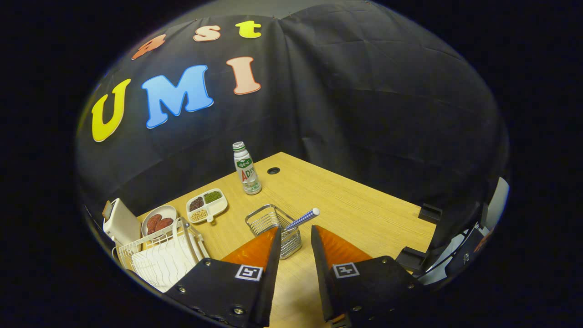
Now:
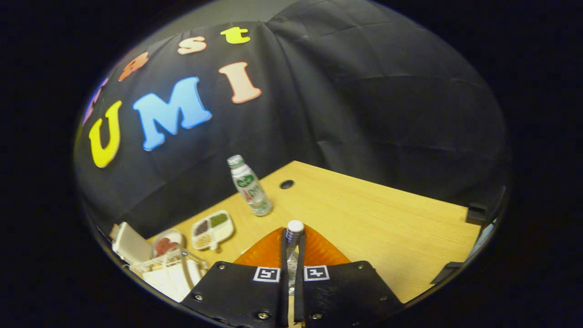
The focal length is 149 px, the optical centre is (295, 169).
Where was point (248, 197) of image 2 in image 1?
[244, 177]
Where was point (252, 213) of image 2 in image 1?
[243, 191]
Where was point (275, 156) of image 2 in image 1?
[263, 146]
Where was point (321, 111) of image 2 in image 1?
[311, 111]
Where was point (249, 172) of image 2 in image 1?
[248, 156]
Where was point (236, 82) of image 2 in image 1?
[240, 75]
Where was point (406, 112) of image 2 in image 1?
[385, 122]
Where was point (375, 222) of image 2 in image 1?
[343, 204]
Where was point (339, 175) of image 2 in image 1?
[318, 167]
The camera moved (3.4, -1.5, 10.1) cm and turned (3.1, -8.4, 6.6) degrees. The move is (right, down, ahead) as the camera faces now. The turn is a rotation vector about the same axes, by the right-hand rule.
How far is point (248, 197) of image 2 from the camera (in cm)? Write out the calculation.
Same point in image 1: (244, 177)
Lens distortion: small
With the camera's turn undone = (244, 177) rotated by (-3.1, 8.4, -6.6) degrees = (269, 189)
Disparity in x = 269 - 248 = 21 px
Pixels from centre = 269 - 295 = -26 px
Depth = (focal length * move right - pixels from centre * move ahead) / disparity = (149 * 3.4 - (-26) * 10.1) / 21 = (506.6 - (-262.6)) / 21 = 769.2 / 21 = 36.6 cm
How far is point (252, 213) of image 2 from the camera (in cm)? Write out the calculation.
Same point in image 1: (243, 191)
Lens distortion: too large to triangulate
Depth by eye: about 43.8 cm
